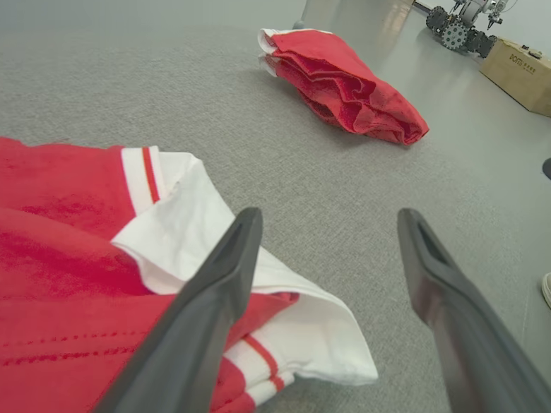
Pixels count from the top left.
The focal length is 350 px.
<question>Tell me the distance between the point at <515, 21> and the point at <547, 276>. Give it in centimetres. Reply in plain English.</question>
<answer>A string stretched from the point at <515, 21> to the point at <547, 276> would measure 295.4 centimetres.</answer>
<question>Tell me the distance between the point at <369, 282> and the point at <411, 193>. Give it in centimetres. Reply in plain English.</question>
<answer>A string stretched from the point at <369, 282> to the point at <411, 193> would measure 11.6 centimetres.</answer>
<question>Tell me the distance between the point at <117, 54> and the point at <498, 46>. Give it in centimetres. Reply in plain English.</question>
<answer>A string stretched from the point at <117, 54> to the point at <498, 46> would measure 263.6 centimetres.</answer>
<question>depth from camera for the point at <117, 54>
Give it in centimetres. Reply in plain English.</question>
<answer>From the viewpoint of this photo, the point at <117, 54> is 28.3 centimetres away.</answer>
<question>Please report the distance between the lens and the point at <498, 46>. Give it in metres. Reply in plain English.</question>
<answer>The z-distance from the camera to the point at <498, 46> is 2.119 metres.</answer>
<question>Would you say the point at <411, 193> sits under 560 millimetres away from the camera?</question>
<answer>yes</answer>
